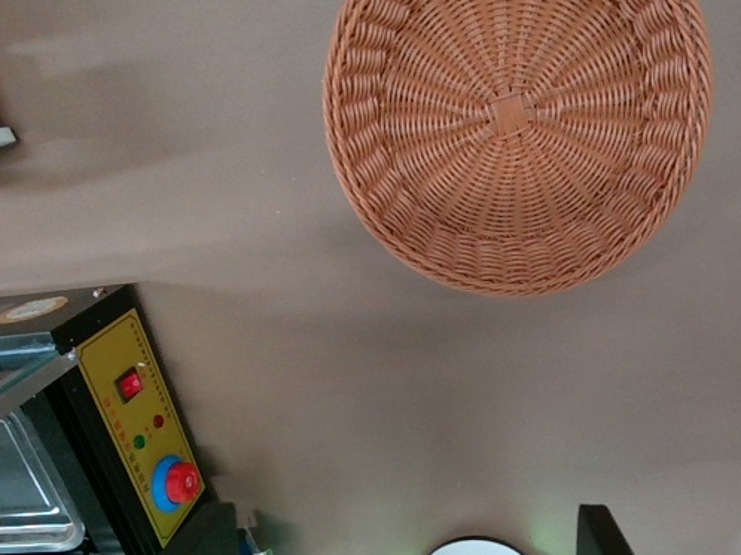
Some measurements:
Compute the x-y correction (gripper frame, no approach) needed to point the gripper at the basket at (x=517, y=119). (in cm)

Right: 6.5 centimeters, then up: 16.9 centimeters.

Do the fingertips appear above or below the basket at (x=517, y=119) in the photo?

Below.

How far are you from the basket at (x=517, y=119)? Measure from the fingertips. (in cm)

Roughly 39.0 centimeters.

